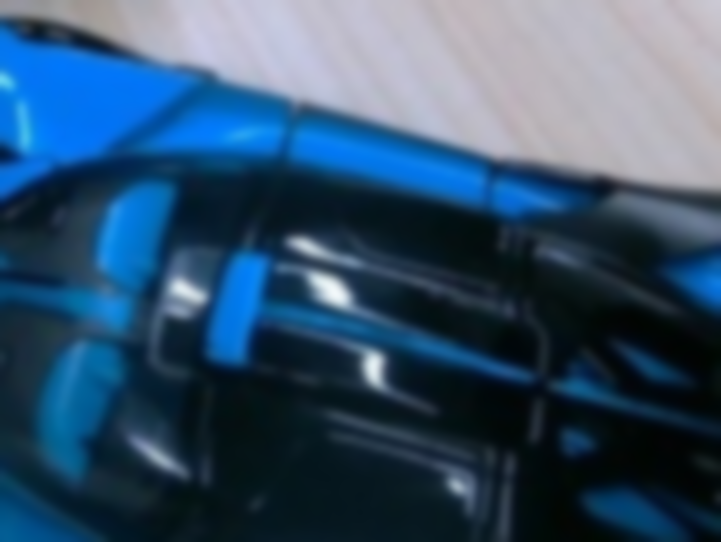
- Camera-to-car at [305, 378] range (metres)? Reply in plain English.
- 0.09m.
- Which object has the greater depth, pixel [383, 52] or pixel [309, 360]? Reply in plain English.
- Pixel [383, 52] is further away.
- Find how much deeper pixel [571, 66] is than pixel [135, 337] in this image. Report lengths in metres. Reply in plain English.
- The gap is 0.05m.
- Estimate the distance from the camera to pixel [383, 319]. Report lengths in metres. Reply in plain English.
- 0.10m from the camera.
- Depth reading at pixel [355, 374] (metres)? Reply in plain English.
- I'd estimate 0.09m.
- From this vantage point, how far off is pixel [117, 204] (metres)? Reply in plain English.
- The depth is 0.11m.
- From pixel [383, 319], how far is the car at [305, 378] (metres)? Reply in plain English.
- They're about 0.01m apart.
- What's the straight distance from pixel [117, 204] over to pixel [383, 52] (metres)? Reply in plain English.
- Roughly 0.06m in a straight line.
